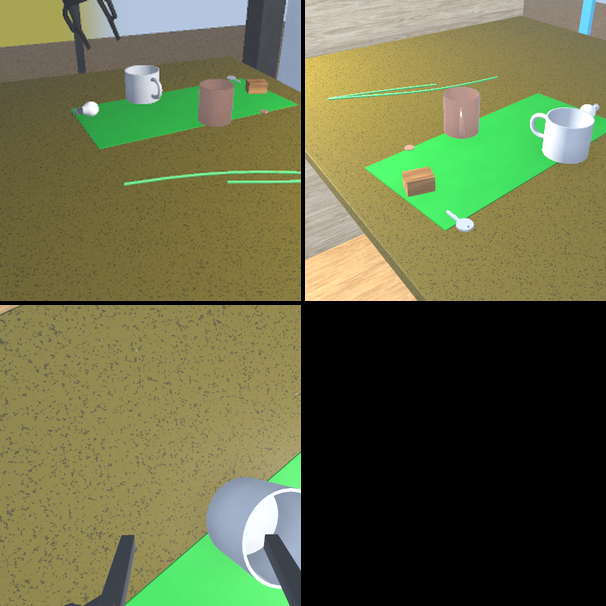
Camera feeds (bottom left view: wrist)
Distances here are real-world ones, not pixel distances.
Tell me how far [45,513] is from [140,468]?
9.6 centimetres

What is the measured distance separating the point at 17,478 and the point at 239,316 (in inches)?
10.74

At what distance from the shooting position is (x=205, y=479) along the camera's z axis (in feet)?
1.080

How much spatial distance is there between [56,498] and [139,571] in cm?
11.0

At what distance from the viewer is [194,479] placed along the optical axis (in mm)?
327

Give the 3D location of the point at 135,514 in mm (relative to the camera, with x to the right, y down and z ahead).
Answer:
(-15, 58, 314)

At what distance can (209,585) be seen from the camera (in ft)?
1.101

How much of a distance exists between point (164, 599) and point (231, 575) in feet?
0.257

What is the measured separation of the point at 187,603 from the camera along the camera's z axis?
331mm

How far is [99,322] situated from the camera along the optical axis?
29.6cm

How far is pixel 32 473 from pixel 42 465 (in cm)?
1.1

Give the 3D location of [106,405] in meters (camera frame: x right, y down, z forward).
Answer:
(-0.042, -0.048, 0.302)

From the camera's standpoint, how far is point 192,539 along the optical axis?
1.083 ft

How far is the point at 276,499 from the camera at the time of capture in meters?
0.340

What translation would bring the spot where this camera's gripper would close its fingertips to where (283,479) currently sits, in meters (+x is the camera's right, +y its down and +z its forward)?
(0.122, -0.024, 0.162)

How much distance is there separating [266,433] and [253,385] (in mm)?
55

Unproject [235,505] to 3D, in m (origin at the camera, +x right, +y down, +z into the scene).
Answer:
(0.078, 0.046, 0.283)

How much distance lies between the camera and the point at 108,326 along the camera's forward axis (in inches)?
11.71

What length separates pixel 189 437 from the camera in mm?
322
